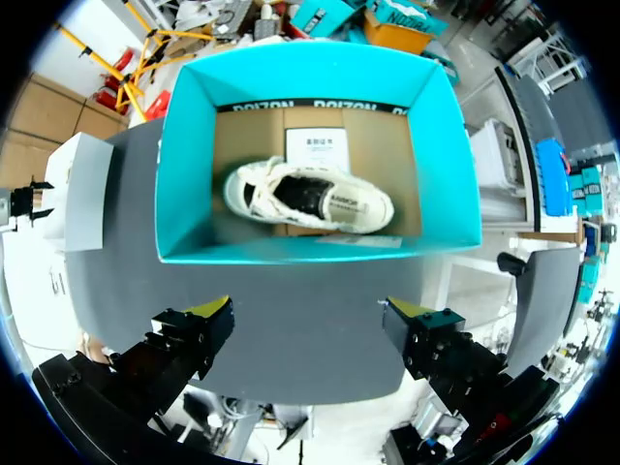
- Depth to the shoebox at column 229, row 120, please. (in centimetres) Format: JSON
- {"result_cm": 33.7}
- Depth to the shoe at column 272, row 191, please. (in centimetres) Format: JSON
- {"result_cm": 26.8}
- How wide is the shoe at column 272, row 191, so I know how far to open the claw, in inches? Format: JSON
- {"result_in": 3.2}
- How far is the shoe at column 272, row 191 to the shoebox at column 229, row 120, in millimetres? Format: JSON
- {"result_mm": 205}
